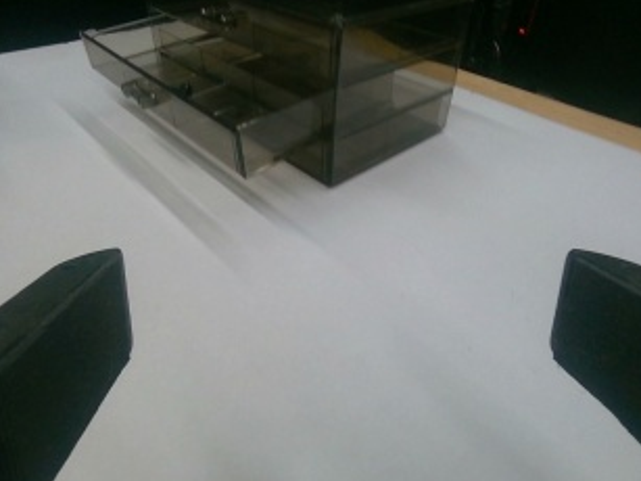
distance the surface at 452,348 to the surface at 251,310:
9.7 centimeters.
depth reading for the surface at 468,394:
19.8 centimeters.
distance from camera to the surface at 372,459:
17.4 centimeters.
